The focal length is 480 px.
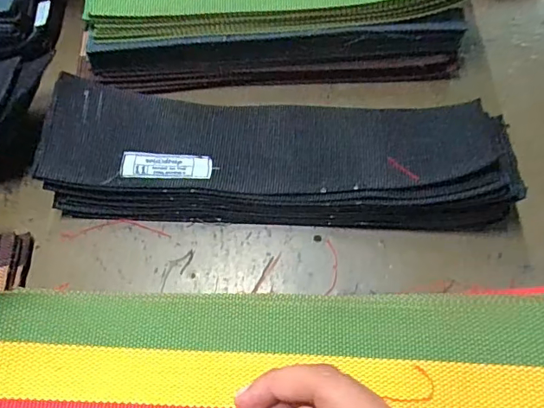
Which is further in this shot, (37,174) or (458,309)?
(37,174)

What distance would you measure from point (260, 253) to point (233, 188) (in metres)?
0.047

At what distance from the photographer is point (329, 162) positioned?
0.322m

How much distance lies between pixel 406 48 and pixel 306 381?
0.264 m

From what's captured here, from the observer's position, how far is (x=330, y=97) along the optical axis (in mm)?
378

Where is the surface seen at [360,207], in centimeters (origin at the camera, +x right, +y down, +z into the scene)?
(5.6, 0.2, 30.9)

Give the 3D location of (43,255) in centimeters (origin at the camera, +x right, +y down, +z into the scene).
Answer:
(-15.5, 3.5, 32.6)

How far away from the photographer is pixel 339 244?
320mm

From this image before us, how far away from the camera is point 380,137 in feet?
1.082

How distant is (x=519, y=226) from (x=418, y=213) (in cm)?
7.2

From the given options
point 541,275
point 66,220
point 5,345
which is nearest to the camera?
point 5,345

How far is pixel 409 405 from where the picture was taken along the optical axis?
0.234 m

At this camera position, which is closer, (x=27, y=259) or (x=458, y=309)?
(x=458, y=309)

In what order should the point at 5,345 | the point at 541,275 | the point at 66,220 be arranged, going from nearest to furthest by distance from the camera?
1. the point at 5,345
2. the point at 541,275
3. the point at 66,220

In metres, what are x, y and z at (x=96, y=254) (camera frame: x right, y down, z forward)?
(-0.119, 0.034, 0.324)

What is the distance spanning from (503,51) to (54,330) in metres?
0.387

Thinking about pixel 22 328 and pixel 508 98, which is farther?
pixel 508 98

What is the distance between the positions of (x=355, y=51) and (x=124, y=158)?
0.615ft

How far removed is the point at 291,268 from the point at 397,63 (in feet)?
0.599

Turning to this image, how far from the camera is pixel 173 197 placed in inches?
12.69

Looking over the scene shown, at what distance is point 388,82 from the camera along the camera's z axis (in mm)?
388

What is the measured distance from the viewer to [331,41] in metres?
0.357

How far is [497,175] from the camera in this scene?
28.6cm
